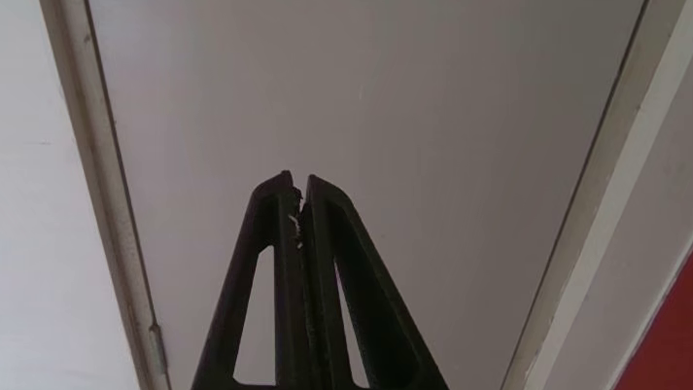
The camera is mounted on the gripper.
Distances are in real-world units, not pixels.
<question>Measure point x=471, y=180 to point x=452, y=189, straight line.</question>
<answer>0.9 in</answer>
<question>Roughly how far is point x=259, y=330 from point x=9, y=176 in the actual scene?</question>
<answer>14.5 in</answer>
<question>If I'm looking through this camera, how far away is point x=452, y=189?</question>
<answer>29.0 in</answer>
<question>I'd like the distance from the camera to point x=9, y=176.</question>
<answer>25.4 in</answer>
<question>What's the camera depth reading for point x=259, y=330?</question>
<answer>32.4 in</answer>
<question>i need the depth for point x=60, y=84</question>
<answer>23.1 in</answer>
